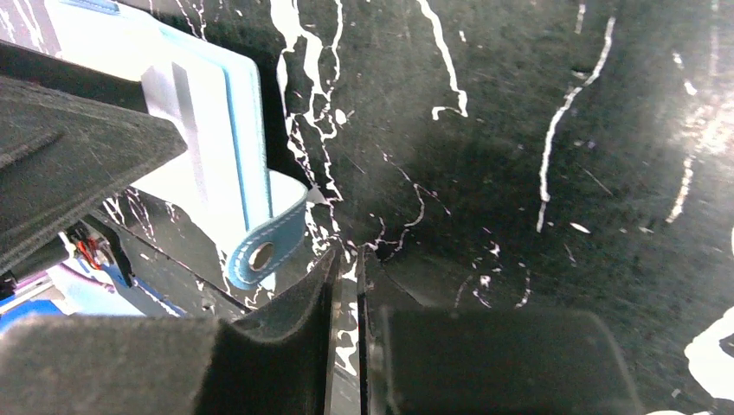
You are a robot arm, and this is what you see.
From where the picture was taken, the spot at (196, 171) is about 17 centimeters away.
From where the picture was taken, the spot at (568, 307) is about 11 centimeters away.
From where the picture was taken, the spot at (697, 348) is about 10 centimeters away.
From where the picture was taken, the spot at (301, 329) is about 7 centimeters away.
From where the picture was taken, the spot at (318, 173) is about 15 centimeters away.
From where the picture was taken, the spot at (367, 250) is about 14 centimeters away.
